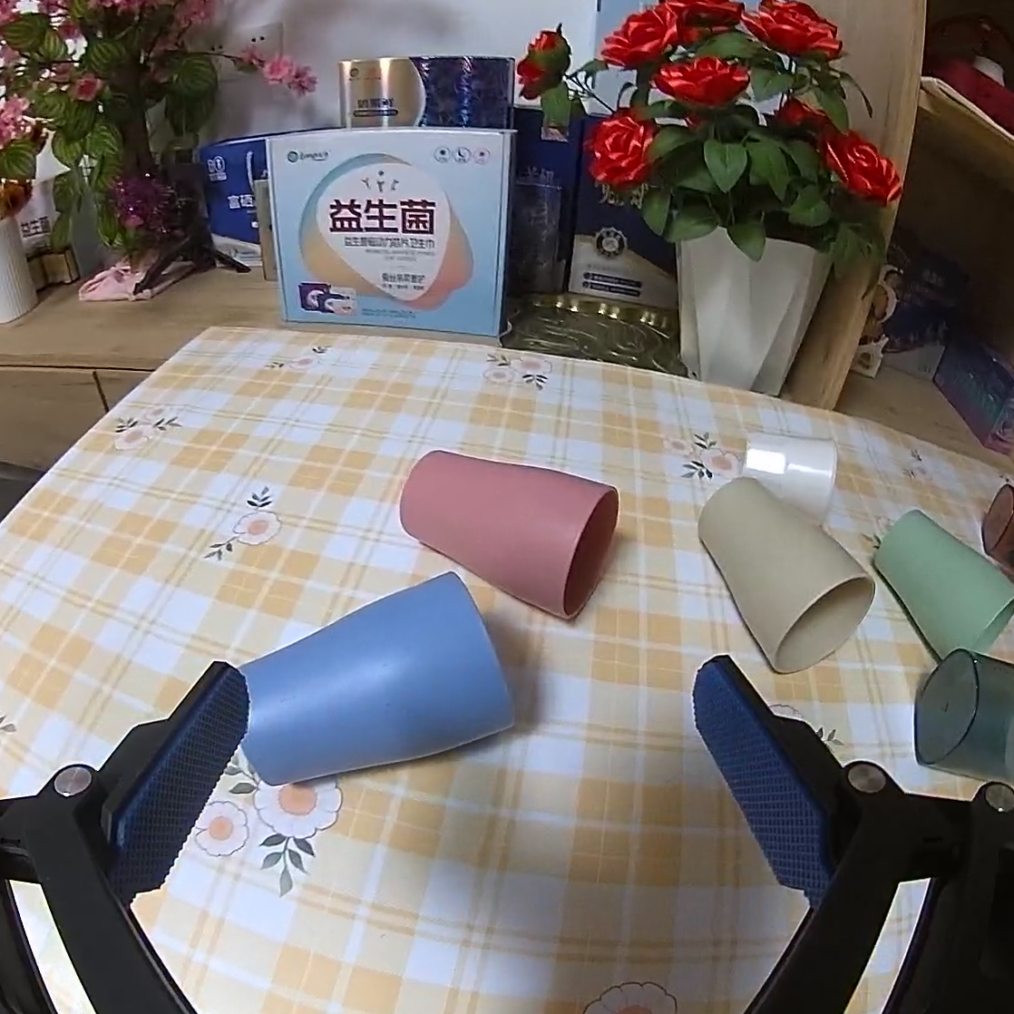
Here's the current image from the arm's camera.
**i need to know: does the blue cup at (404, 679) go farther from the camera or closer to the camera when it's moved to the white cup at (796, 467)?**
farther

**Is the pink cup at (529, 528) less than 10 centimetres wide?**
yes

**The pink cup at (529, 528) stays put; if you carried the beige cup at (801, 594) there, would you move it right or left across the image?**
left

